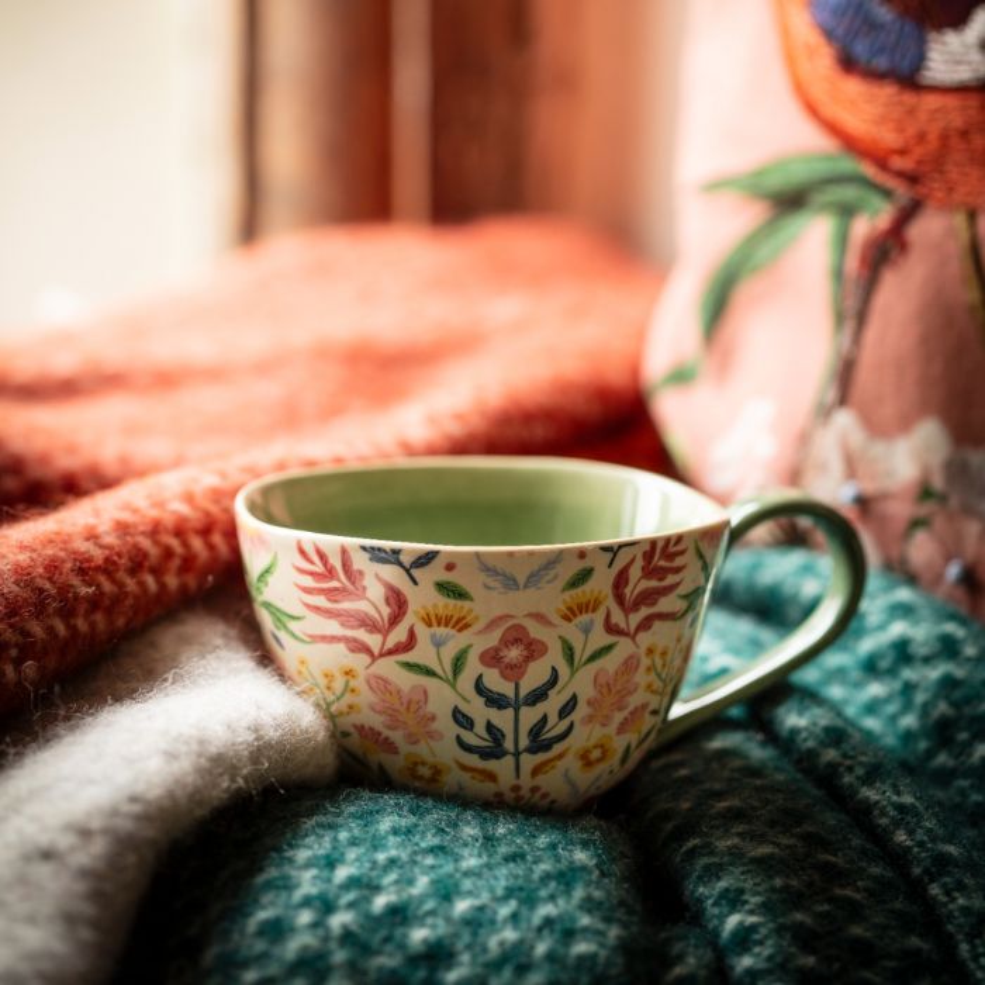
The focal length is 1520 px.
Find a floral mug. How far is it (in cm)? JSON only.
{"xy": [510, 612], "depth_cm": 31.0}
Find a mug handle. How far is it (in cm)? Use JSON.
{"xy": [804, 632], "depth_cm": 36.6}
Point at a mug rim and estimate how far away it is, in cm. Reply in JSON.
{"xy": [474, 463], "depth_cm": 39.6}
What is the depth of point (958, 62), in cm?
40.5
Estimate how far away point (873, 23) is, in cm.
42.0
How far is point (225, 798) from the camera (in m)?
0.303
